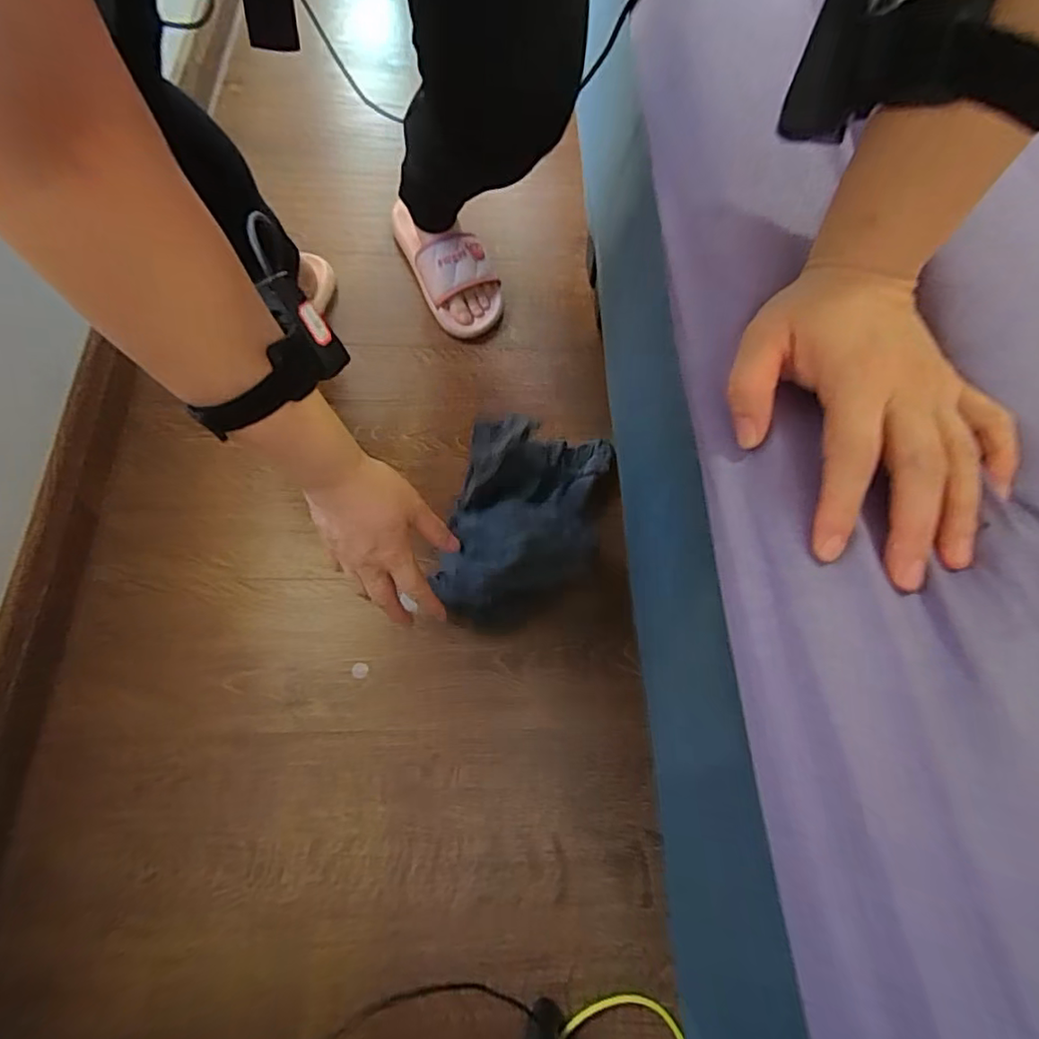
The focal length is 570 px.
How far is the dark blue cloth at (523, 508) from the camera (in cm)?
64.6
